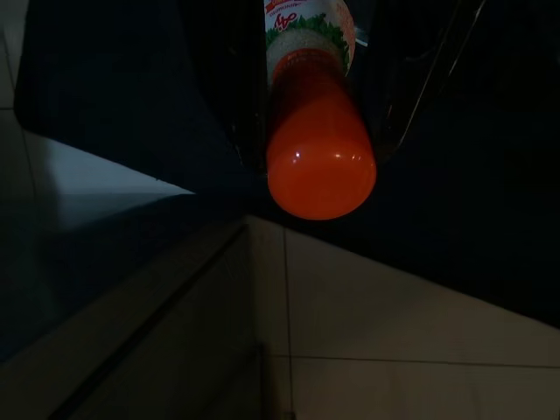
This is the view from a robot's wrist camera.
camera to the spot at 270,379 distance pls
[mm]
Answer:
883 millimetres.
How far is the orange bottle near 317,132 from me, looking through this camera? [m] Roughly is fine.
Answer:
0.07 metres.
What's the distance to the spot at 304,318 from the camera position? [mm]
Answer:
841 millimetres.
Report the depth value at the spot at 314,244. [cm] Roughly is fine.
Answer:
80 centimetres.
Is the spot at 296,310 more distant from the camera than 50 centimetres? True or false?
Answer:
True.
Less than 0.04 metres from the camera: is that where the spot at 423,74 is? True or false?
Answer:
False.
